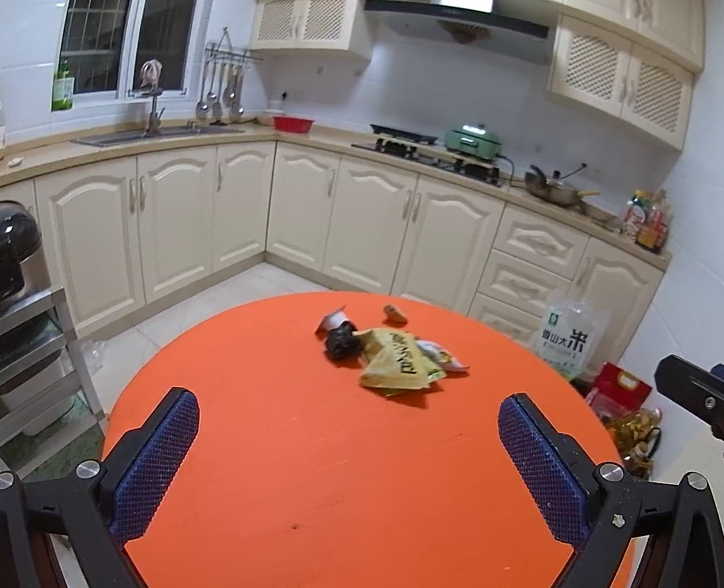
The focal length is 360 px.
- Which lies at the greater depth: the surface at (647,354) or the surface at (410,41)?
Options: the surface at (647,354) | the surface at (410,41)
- the surface at (410,41)
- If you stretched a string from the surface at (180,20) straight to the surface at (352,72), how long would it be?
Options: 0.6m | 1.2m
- 1.2m
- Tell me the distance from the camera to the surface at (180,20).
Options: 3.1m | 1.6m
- 1.6m
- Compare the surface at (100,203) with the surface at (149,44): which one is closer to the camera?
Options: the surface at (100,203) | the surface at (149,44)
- the surface at (100,203)
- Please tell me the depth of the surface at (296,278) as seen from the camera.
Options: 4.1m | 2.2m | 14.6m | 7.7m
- 2.2m
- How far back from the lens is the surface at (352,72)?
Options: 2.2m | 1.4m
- 2.2m
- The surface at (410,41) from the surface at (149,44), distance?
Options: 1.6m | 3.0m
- 1.6m
